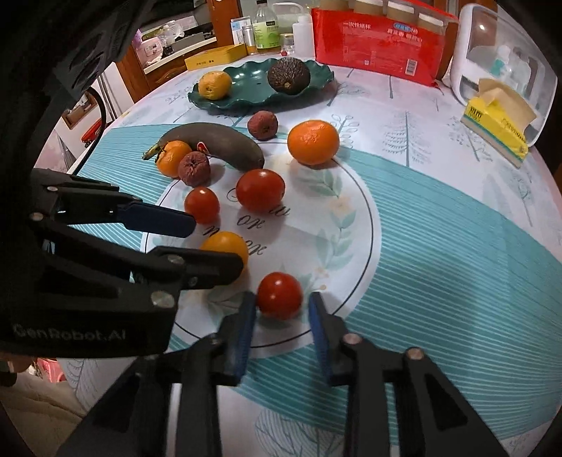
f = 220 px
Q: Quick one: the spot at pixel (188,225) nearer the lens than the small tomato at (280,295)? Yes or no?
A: no
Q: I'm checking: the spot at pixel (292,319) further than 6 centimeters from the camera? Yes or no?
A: yes
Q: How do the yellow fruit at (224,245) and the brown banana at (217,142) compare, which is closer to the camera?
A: the yellow fruit
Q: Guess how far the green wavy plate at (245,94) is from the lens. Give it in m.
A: 0.272 meters
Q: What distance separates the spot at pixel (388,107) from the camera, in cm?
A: 23.7 centimeters
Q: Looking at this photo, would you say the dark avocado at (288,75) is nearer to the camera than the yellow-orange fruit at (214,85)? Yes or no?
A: yes
